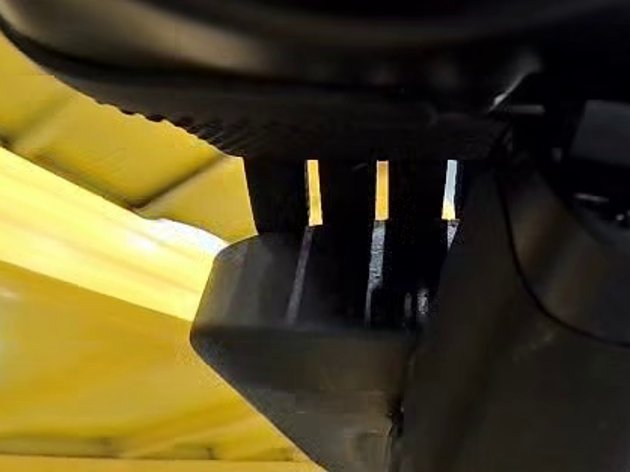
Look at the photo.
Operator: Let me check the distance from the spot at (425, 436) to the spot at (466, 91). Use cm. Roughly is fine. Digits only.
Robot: 6
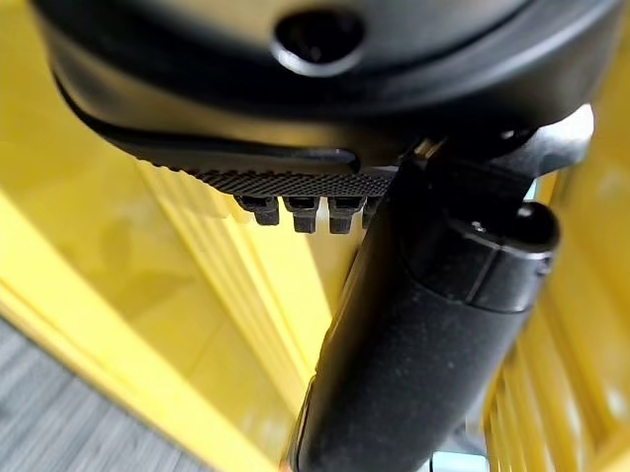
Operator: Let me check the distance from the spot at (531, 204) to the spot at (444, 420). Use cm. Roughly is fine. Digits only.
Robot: 6
